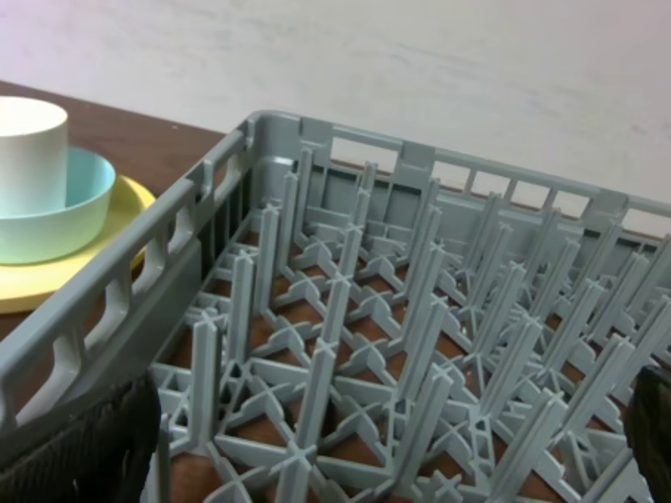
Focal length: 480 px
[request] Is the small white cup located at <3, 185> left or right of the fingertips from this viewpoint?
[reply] Left
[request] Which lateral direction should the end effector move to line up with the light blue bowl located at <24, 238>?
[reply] Left
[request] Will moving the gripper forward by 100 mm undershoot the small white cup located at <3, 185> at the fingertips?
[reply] Yes
